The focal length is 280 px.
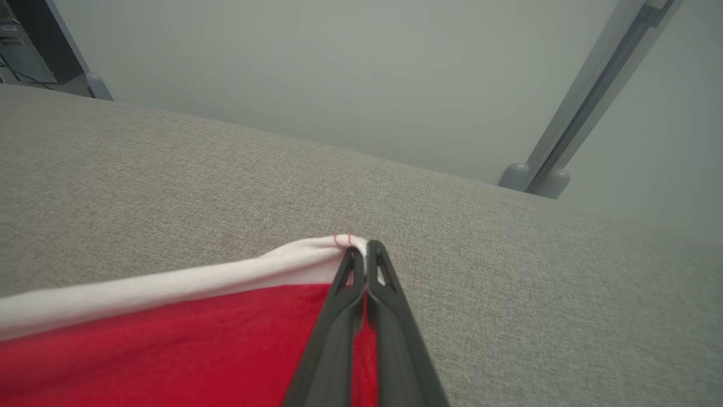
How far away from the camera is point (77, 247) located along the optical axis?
0.148 meters

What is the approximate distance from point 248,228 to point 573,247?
0.205 meters

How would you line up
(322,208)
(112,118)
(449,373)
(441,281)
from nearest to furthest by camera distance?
(449,373) → (441,281) → (322,208) → (112,118)

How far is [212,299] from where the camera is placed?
0.445ft

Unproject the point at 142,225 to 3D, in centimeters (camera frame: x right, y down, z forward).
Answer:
(-12.8, 0.0, 16.1)

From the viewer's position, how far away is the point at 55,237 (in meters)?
0.152

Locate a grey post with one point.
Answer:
(593, 95)

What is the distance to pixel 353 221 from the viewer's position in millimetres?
176

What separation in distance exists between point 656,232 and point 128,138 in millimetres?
420

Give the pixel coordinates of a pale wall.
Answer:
[339, 73]

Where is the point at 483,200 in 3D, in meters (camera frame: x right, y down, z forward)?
(0.090, -0.019, 0.204)

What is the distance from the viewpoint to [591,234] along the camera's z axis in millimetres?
189

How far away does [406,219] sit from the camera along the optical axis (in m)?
0.182

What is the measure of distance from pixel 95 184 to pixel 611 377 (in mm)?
316

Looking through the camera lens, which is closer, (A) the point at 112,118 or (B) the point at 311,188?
(B) the point at 311,188

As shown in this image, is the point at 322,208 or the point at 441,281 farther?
the point at 322,208

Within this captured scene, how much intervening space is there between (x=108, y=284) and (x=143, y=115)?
197mm

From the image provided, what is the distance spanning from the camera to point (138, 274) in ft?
0.456

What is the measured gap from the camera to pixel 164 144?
22.2cm
